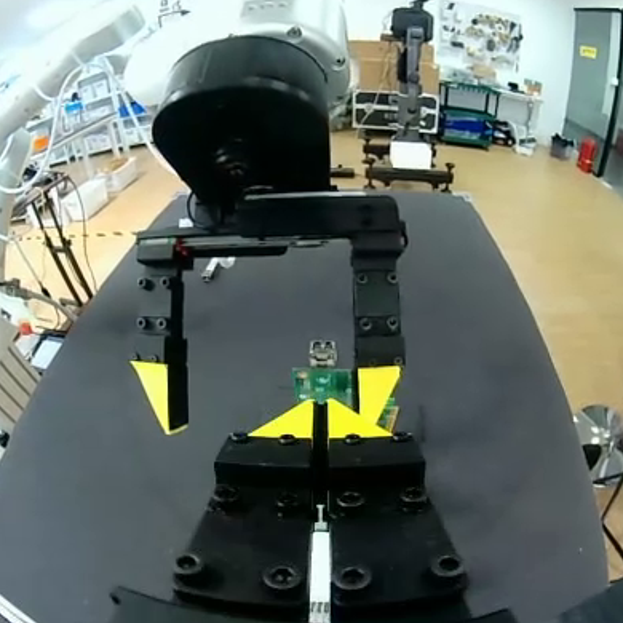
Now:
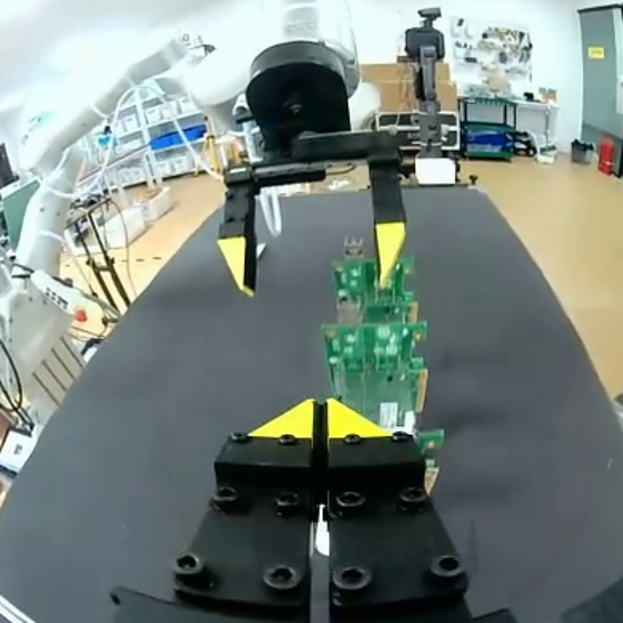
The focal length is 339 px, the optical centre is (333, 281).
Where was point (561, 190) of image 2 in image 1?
[536, 185]
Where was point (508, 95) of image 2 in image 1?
[492, 83]
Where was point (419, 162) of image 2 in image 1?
[394, 144]
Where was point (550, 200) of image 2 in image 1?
[526, 194]
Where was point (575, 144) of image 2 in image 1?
[556, 139]
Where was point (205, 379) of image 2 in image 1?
[149, 440]
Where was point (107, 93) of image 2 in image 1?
[52, 73]
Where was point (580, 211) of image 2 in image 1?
[557, 208]
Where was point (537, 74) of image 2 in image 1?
[524, 65]
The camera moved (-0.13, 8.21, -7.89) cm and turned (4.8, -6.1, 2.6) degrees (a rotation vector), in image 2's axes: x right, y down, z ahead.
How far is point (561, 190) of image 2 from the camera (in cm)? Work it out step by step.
Same point in image 1: (536, 185)
Lens distortion: too large to triangulate
Depth: about 262.0 cm
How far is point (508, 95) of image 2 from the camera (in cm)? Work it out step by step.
Same point in image 1: (492, 83)
Lens distortion: too large to triangulate
Depth: about 341.1 cm
